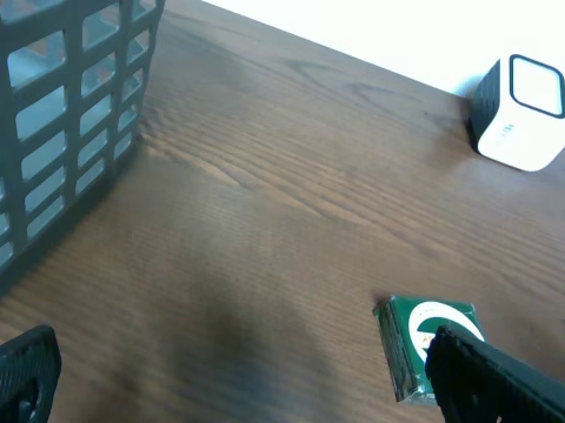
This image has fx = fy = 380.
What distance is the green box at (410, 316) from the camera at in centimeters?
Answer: ~24.6 centimeters
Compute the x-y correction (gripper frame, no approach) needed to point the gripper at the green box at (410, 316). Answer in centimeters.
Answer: Right 10.9 centimeters, down 9.7 centimeters
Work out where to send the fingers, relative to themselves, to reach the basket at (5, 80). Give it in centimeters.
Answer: Left 7.4 centimeters, up 5.7 centimeters, forward 5.4 centimeters
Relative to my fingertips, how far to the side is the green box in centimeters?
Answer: Right 10.9 centimeters
